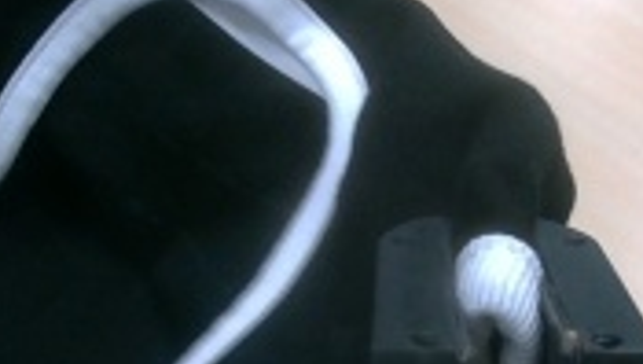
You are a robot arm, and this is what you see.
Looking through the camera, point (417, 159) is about 161 millimetres away.
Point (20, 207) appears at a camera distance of 235 millimetres.
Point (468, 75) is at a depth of 163 millimetres.
